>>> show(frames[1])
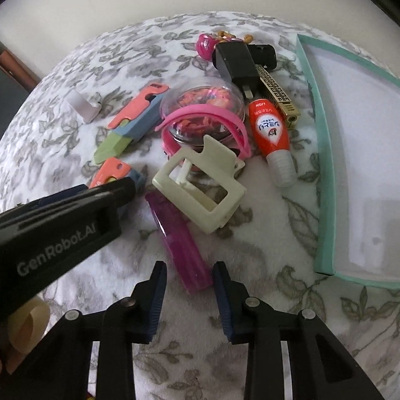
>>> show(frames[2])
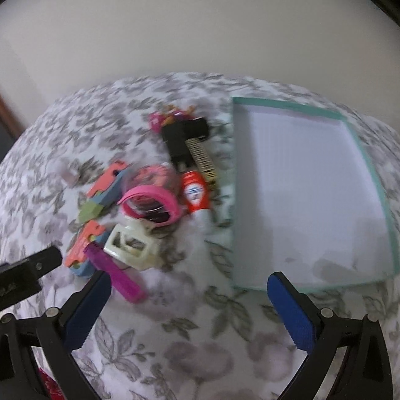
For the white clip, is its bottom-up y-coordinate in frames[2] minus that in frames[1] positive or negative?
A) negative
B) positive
A
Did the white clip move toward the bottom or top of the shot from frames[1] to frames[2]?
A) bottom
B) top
A
